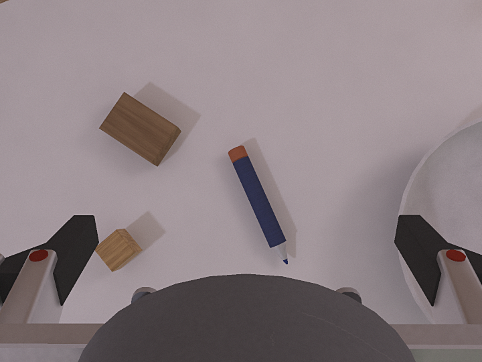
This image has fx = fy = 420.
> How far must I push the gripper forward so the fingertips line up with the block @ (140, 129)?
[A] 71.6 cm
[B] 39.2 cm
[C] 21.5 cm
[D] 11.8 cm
[C] 21.5 cm
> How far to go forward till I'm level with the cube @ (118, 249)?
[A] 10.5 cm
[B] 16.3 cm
[B] 16.3 cm
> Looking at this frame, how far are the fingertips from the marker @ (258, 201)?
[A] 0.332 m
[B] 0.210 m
[B] 0.210 m
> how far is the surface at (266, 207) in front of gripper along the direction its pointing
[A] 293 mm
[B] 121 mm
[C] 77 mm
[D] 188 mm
[D] 188 mm
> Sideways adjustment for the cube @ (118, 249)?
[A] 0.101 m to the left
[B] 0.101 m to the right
[A] 0.101 m to the left
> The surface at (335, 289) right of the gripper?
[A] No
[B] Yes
[B] Yes
